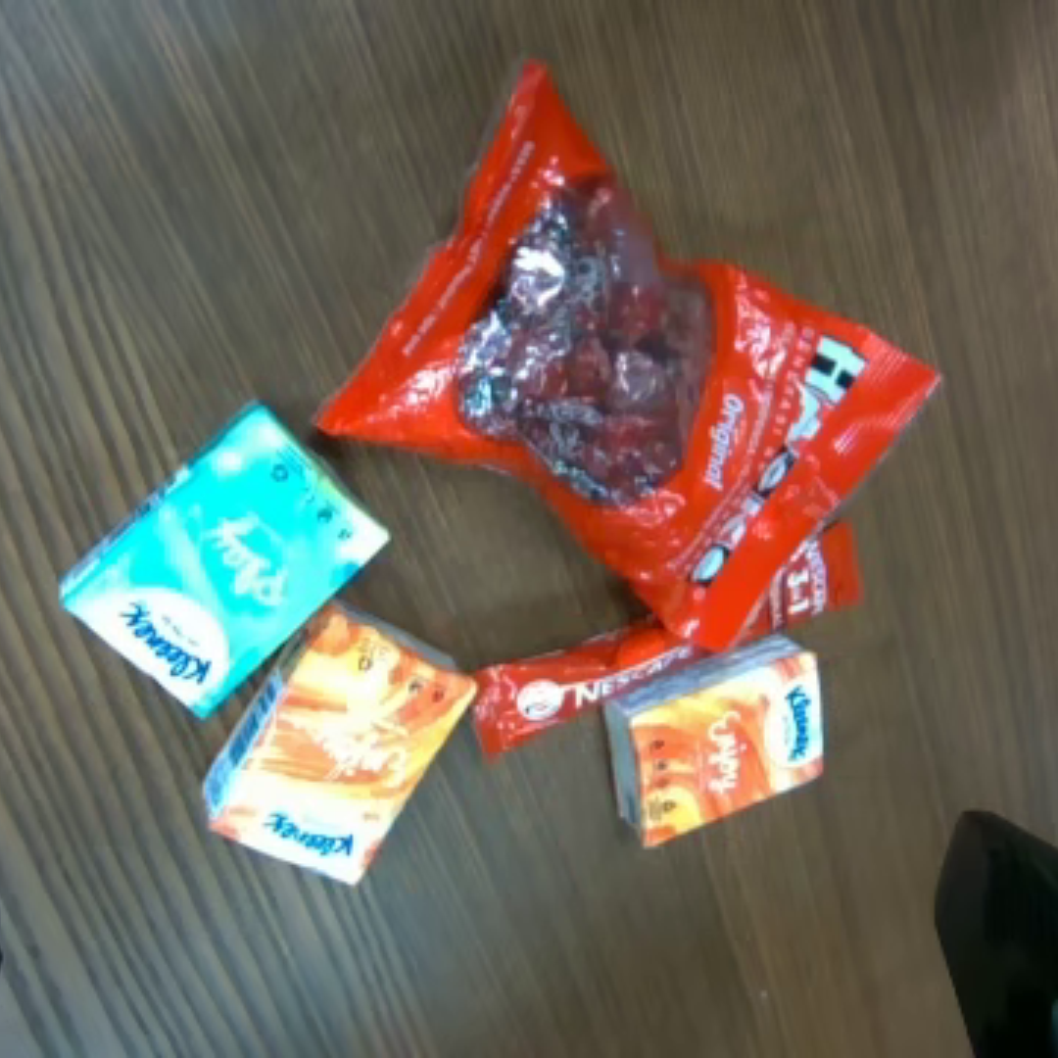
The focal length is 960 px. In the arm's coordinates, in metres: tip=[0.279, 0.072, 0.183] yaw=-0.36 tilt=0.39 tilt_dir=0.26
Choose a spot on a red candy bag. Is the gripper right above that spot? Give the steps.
Red candy bag: at (603, 368)
Where the gripper would land: (257, 516)
Error right in the picture ≈ 0.096 m
Error up in the picture ≈ 0.038 m
Picture right, in the arm's axes = (cos(yaw), sin(yaw)) = (cos(-0.36), sin(-0.36)) = (0.936, -0.352)
Picture up, in the arm's axes = (-sin(yaw), cos(yaw)) = (0.352, 0.936)
Move = error right × picture right + error up × picture up = 0.096 × (0.936, -0.352) + 0.038 × (0.352, 0.936) = (0.103, 0.002) m
Goal = tip + move = (0.279, 0.072) + (0.103, 0.002) = (0.382, 0.074) m
Distance to move = √(0.103² + 0.002²) = 0.103 m
Lined up (within 0.02 m)? 0.103 ≥ 0.02, so no
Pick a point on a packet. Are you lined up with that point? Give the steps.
Packet: at (245, 542)
Where the gripper would land: (257, 516)
Error right in the picture ≈ -0.004 m
Error up in the picture ≈ -0.007 m
Picture right, in the arm's axes = (cos(yaw), sin(yaw)) = (cos(-0.36), sin(-0.36)) = (0.936, -0.352)
Picture up, in the arm's axes = (-sin(yaw), cos(yaw)) = (0.352, 0.936)
Move = error right × picture right + error up × picture up = -0.004 × (0.936, -0.352) + (-0.007) × (0.352, 0.936) = (-0.006, -0.005) m
Goal = tip + move = (0.279, 0.072) + (-0.006, -0.005) = (0.273, 0.067) m
Distance to move = √((-0.006)² + (-0.005)²) = 0.008 m
Lined up (within 0.02 m)? 0.008 < 0.02, so yes
